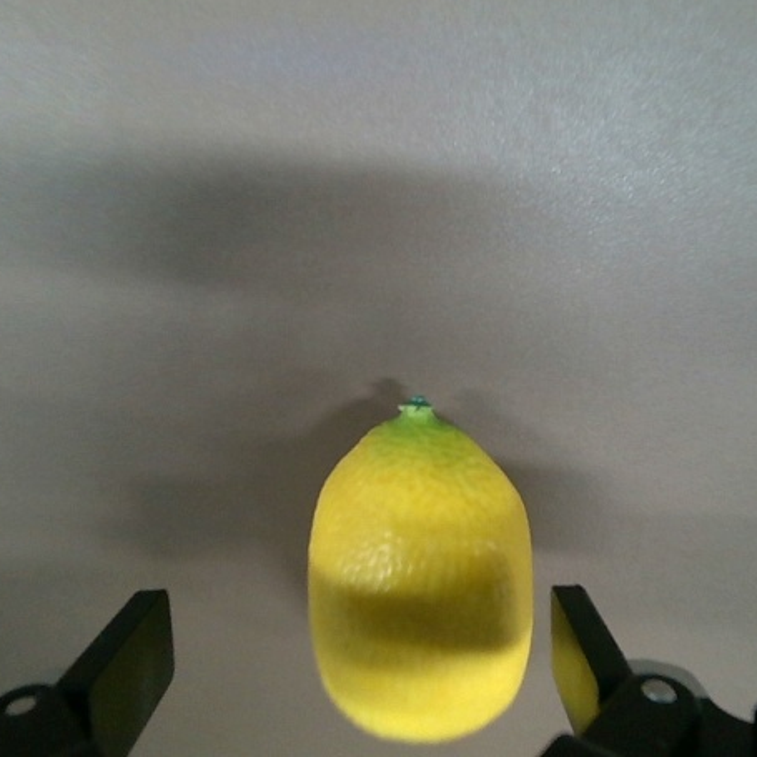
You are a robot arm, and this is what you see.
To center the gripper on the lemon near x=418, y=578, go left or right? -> right
